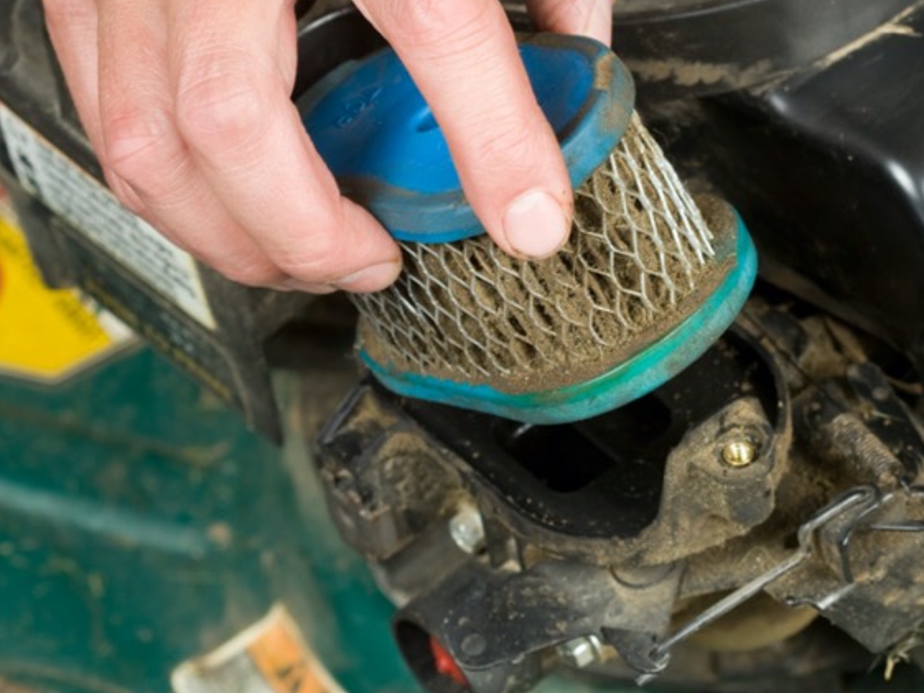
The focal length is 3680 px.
**Question:** How about the dirty air filter seen at (549, 303), does it exceed 2 inches across? (yes/no)
**Answer:** Yes

**Question:** what is distance of the white instruction label seen at (102, 216) to the camera
**Answer:** 33.3 inches

**Question:** What depth would a depth sensor at the camera report for the dirty air filter seen at (549, 303)?
**Answer:** 26.2 inches

